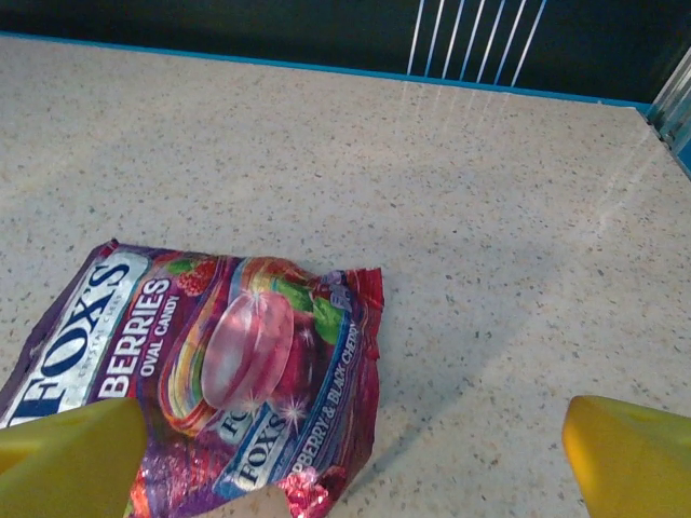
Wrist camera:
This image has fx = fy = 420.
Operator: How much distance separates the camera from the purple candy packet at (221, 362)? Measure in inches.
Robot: approx. 6.2 inches
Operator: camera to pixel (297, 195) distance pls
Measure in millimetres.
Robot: approx. 282 millimetres
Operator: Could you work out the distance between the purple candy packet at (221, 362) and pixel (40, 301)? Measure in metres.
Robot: approx. 0.123 metres
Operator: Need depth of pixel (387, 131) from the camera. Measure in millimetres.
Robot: approx. 342 millimetres
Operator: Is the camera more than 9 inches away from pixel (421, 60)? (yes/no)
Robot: yes
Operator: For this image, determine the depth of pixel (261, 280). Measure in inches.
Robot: approx. 7.2 inches
